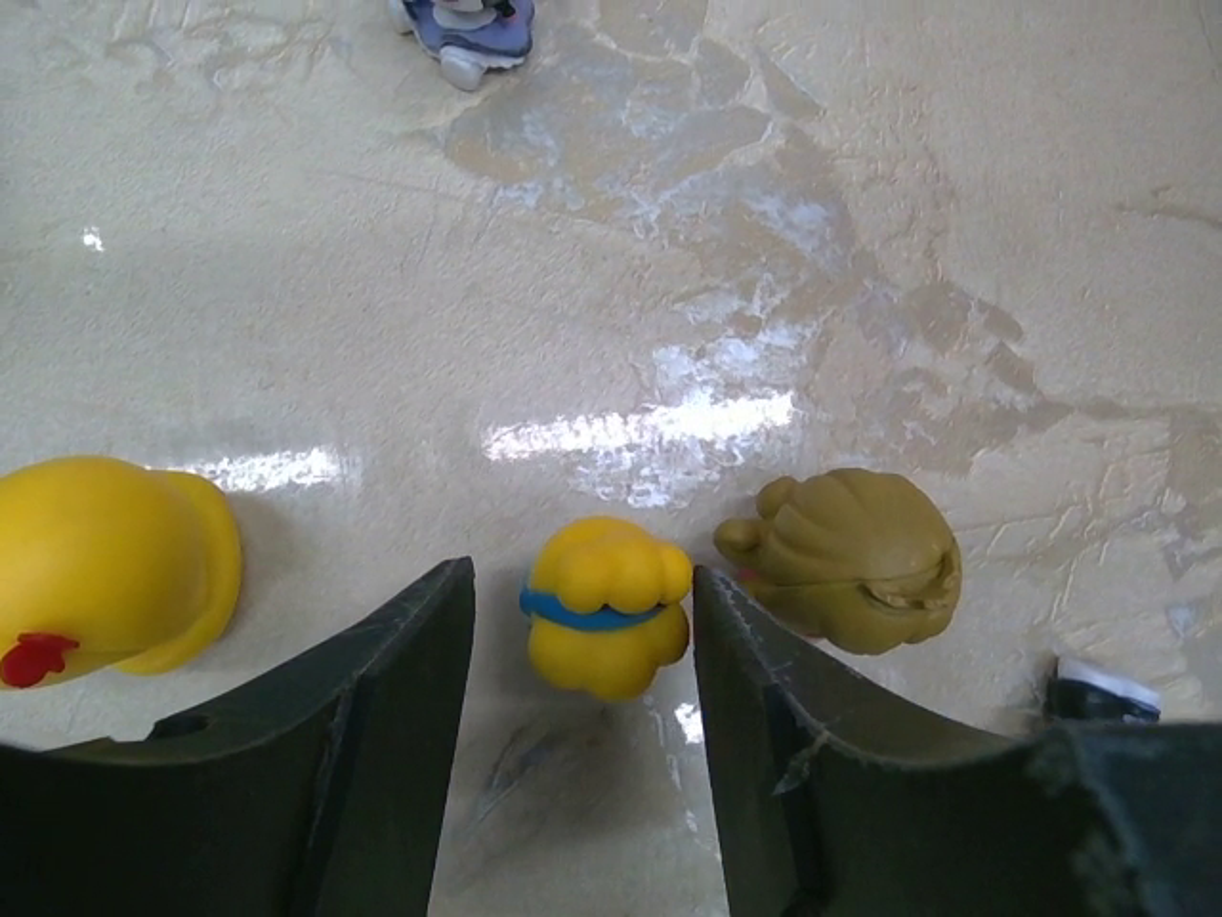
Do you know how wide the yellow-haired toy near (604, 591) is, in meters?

0.029 m

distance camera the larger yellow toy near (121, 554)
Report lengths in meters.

0.114 m

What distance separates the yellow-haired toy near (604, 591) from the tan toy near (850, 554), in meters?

0.044 m

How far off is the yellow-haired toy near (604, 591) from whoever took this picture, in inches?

4.8 in

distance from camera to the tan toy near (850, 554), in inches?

5.2 in

